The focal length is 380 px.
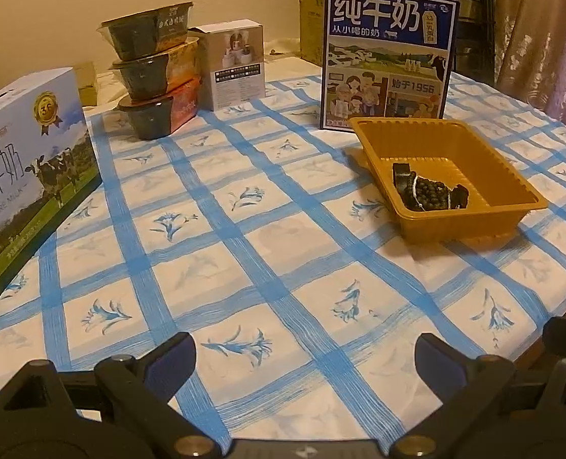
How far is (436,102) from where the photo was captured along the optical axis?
0.593m

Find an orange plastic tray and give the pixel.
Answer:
(508, 177)

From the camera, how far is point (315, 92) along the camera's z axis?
2.784ft

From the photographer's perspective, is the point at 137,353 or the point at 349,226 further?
the point at 349,226

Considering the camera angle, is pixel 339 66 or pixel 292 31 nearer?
pixel 339 66

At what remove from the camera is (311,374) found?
0.296 meters

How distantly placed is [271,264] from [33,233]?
0.325 m

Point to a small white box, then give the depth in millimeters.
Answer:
(237, 63), 741 millimeters

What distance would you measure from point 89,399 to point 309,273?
319 millimetres

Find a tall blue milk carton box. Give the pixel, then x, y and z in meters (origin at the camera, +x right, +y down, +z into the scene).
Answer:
(389, 60), at (0.176, -0.287, 0.574)

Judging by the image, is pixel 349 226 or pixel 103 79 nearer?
pixel 349 226

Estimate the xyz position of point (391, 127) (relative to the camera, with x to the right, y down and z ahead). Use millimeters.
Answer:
(170, -163, 568)

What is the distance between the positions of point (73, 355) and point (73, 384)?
283 millimetres

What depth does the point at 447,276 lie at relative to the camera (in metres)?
0.379

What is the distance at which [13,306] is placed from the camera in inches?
14.05

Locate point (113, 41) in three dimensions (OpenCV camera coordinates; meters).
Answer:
(-0.305, -0.336, 0.565)

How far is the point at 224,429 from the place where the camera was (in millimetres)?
259

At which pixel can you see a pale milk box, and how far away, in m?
[6, 177], 0.367 m

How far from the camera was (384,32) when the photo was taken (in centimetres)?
54.7

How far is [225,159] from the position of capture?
1.951 feet

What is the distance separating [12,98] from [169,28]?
0.339m
